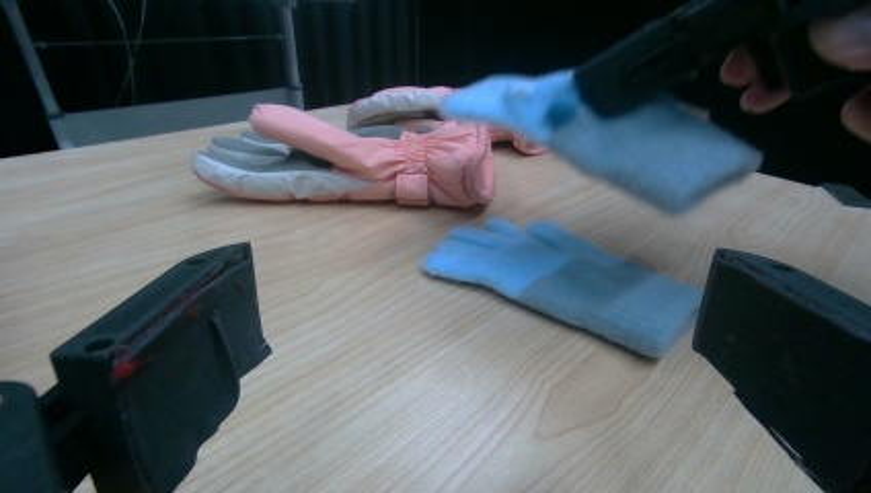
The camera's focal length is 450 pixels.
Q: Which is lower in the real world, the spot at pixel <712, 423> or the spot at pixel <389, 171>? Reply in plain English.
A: It's the spot at pixel <712, 423>.
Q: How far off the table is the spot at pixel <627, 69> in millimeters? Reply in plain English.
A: It's 108 mm up.
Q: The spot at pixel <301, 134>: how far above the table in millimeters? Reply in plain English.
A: Its height is 49 mm.
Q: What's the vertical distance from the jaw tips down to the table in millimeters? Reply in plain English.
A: The drop is 70 mm.
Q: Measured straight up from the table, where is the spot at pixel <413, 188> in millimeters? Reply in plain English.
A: Its height is 18 mm.
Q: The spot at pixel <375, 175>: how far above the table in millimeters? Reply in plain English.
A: Its height is 26 mm.
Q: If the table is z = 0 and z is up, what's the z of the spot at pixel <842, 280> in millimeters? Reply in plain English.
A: Its height is 0 mm.
